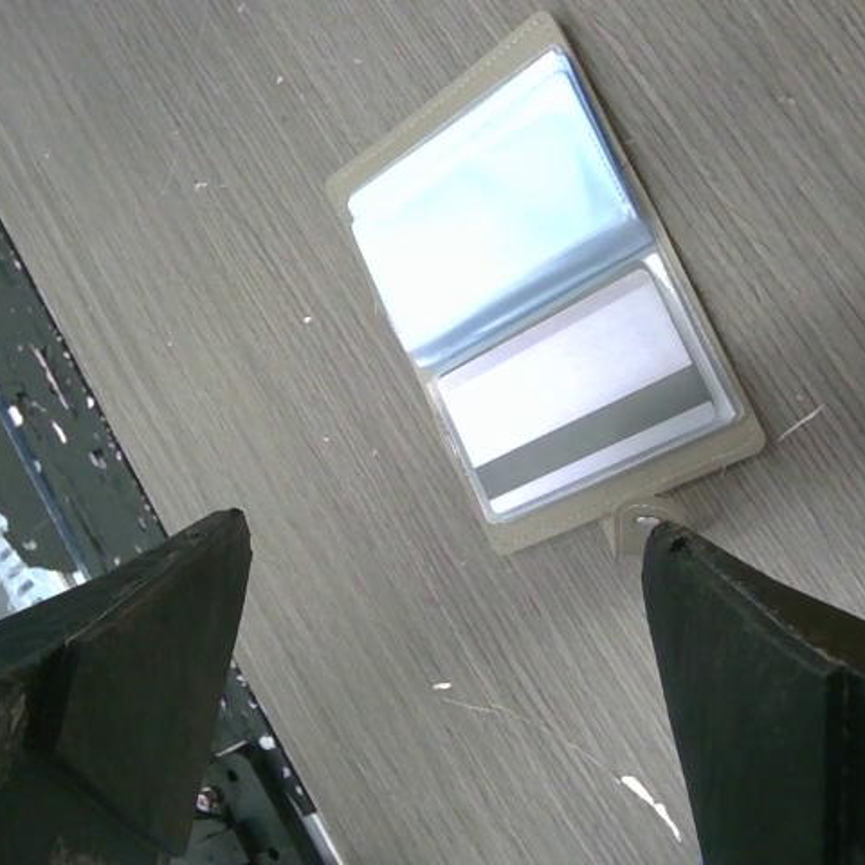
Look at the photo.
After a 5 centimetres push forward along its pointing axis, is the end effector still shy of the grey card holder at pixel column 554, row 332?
yes
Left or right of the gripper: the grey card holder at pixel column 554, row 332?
right
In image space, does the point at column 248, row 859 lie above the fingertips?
no
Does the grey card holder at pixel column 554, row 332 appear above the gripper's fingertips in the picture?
yes
